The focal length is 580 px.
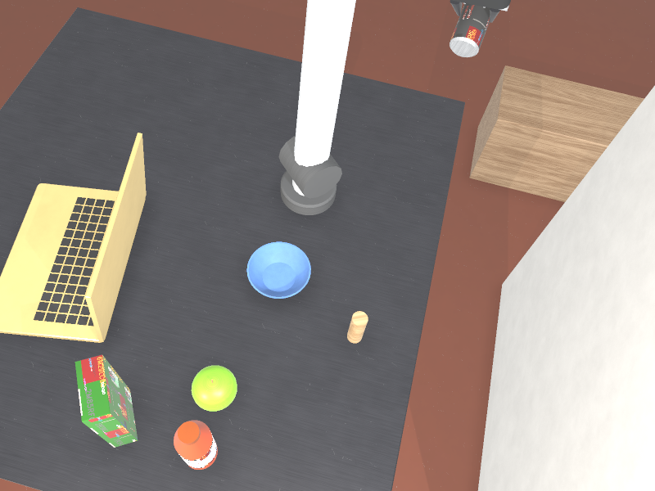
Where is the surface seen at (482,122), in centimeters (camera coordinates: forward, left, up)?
(230.1, -62.0, 49.3)

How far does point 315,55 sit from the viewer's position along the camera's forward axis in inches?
33.65

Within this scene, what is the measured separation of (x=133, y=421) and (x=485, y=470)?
1125 mm

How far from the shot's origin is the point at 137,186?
1.043 metres

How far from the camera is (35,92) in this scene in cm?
128.3

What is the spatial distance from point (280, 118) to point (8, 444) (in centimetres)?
82.0

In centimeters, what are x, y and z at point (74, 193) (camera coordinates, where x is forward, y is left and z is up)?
(114.5, 50.4, 10.3)

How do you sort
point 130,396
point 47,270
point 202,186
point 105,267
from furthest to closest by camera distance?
point 202,186 > point 47,270 > point 130,396 > point 105,267

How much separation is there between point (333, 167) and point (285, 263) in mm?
206

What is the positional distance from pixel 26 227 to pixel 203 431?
564 millimetres

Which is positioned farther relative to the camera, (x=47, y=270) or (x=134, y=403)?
(x=47, y=270)

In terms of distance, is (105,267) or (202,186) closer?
(105,267)

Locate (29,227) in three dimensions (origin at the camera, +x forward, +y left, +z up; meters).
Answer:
(1.100, 0.570, 0.035)

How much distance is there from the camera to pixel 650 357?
0.952 m

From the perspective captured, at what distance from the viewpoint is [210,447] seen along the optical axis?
2.801 ft

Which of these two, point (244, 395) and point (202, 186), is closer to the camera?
point (244, 395)

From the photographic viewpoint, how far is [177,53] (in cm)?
137.6

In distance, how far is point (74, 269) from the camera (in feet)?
3.483

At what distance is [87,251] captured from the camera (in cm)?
108.2

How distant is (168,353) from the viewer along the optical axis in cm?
100.9

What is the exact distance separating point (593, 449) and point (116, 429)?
836mm

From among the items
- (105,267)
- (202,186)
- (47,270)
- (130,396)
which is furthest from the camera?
(202,186)

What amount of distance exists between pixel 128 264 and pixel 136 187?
0.503ft
